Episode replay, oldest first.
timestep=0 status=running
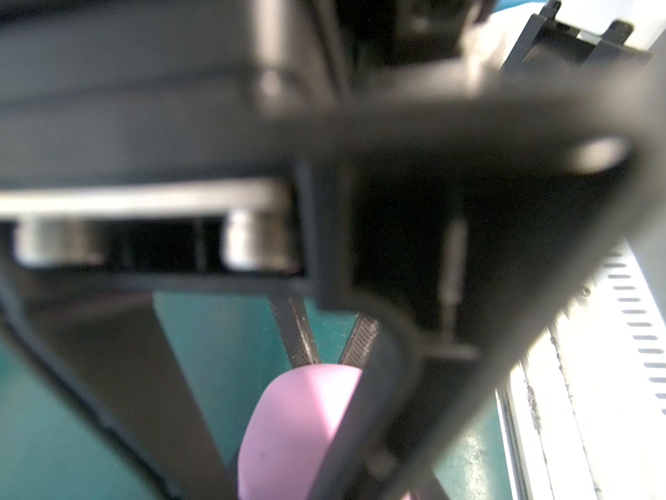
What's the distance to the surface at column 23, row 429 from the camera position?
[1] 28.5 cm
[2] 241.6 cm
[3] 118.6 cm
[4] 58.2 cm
1
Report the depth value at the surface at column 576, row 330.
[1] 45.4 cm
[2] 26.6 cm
2
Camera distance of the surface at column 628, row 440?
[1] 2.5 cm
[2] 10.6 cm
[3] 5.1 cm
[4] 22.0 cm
4
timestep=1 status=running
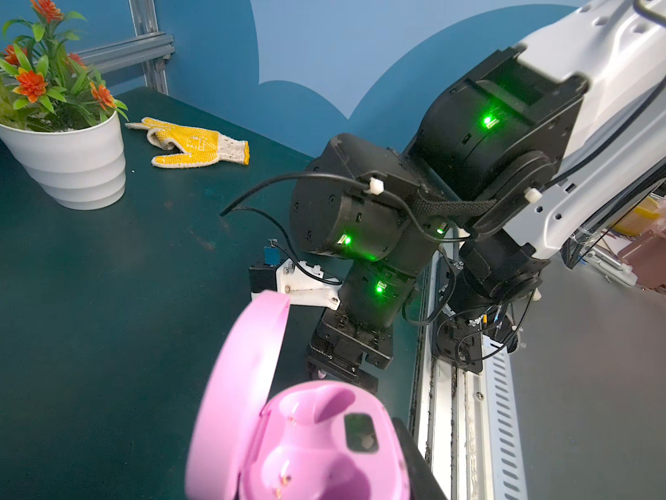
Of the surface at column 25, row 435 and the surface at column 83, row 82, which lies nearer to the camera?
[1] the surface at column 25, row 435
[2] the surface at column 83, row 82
1
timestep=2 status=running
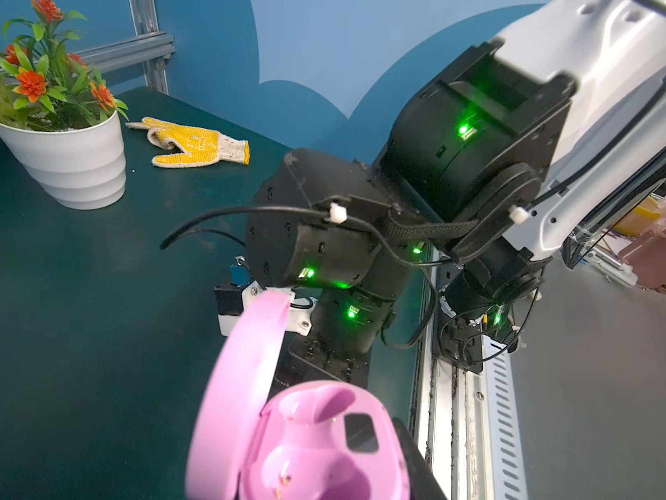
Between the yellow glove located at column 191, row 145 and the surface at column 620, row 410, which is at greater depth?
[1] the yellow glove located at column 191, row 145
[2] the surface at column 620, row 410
1
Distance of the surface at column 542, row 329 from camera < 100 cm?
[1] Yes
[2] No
1
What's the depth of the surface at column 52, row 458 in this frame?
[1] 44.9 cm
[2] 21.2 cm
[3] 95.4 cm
2
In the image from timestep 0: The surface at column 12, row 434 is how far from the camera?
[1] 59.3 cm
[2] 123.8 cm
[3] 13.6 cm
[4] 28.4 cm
4
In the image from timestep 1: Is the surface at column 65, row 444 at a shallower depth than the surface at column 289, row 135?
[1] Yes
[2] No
1
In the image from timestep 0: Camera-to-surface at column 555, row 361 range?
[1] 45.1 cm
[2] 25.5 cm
2
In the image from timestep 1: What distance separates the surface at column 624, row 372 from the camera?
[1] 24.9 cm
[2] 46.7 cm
2
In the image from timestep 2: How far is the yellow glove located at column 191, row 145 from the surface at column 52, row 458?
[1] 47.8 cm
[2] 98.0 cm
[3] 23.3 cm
1
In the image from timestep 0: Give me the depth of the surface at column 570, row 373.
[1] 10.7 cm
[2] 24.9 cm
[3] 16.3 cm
2
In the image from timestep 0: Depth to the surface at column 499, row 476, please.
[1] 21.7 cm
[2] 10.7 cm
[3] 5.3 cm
1
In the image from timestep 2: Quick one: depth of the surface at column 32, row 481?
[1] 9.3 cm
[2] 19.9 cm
2
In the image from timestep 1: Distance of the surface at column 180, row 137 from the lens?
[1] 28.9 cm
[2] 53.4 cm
2
